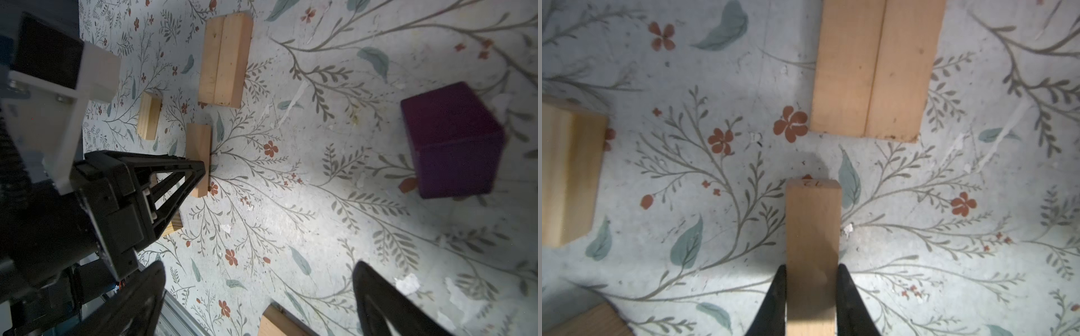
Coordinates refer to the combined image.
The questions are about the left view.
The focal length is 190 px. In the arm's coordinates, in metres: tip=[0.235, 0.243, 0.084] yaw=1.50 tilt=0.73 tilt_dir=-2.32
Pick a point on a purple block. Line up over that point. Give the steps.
Purple block: at (454, 139)
Where the gripper would land: (309, 226)
Offset right in the image ≈ 0.077 m
Offset up in the image ≈ 0.061 m
Image right, in the arm's axes = (cos(yaw), sin(yaw)) = (cos(1.50), sin(1.50)) = (0.071, 0.997)
Image up, in the arm's axes = (-sin(yaw), cos(yaw)) = (-0.997, 0.071)
Move = offset right × image right + offset up × image up = 0.077 × (0.071, 0.997) + 0.061 × (-0.997, 0.071) = (-0.055, 0.081) m
New position = tip + move = (0.235, 0.243) + (-0.055, 0.081) = (0.180, 0.324) m
Distance to move = √((-0.055)² + 0.081²) = 0.098 m
Lined up before moving (within 0.02 m)? 0.098 ≥ 0.02, so no
